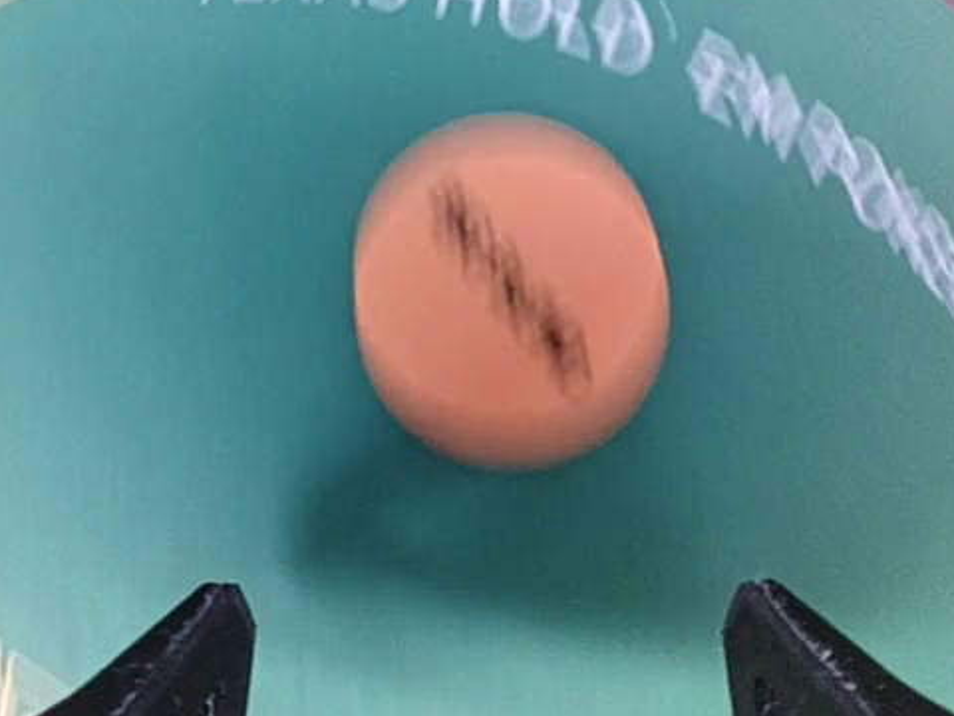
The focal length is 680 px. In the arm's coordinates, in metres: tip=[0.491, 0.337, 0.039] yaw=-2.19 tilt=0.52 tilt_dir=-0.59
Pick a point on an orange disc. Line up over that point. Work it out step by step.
Orange disc: at (511, 279)
Going straight down, the gripper lands at: (491, 594)
Offset right in the picture ≈ 0.004 m
Offset up in the picture ≈ 0.055 m
Picture right, in the arm's axes = (cos(yaw), sin(yaw)) = (cos(-2.19), sin(-2.19)) = (-0.580, -0.814)
Picture up, in the arm's axes = (-sin(yaw), cos(yaw)) = (0.814, -0.580)
Move = offset right × picture right + offset up × picture up = 0.004 × (-0.580, -0.814) + 0.055 × (0.814, -0.580) = (0.042, -0.035) m
Target = tip + move = (0.491, 0.337) + (0.042, -0.035) = (0.533, 0.302) m
Length of the move = √(0.042² + (-0.035)²) = 0.055 m
Lined up already (within 0.02 m)? 0.055 ≥ 0.02, so no
